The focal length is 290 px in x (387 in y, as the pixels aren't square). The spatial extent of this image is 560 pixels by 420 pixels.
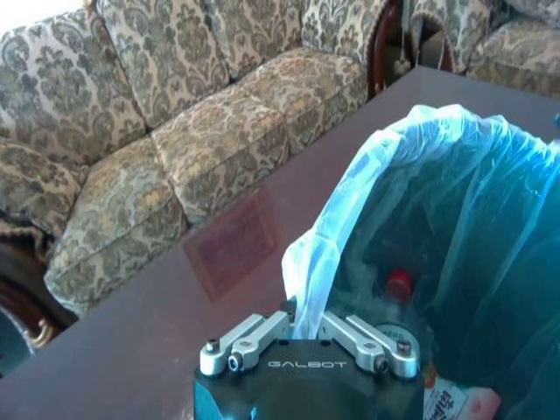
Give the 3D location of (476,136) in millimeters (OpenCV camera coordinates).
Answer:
(157, -47, 231)

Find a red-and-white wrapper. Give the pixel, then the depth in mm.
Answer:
[455,402], 269 mm

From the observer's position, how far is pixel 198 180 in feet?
3.94

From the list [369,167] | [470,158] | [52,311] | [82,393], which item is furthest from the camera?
[52,311]

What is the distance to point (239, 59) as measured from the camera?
5.607 feet

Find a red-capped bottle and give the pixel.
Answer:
(398, 285)

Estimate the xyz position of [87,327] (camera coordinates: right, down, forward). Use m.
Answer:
(-0.530, 0.234, 0.755)

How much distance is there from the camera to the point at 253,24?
169.6 cm

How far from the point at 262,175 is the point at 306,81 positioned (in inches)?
17.90

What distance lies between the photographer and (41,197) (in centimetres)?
111.0

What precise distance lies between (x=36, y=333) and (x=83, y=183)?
0.52 meters

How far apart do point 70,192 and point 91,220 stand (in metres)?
0.21

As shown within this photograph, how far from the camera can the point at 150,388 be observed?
1.963 feet

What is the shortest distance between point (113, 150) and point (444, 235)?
5.402 ft

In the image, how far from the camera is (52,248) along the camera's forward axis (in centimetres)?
109.9

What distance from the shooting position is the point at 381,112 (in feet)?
3.46

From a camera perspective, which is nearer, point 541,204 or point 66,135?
point 541,204

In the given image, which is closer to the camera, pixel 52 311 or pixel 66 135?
pixel 52 311

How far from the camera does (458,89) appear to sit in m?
1.01
